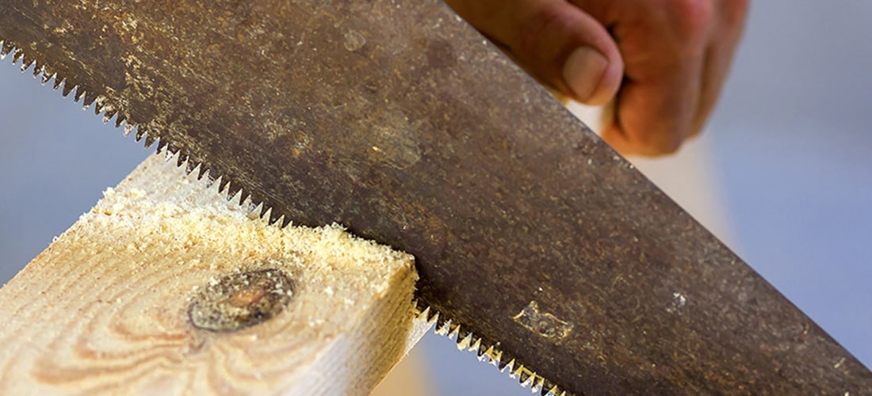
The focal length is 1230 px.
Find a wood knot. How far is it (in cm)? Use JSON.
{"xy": [240, 300], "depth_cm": 26.7}
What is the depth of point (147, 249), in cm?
28.6
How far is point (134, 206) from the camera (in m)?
0.305
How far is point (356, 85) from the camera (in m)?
0.276
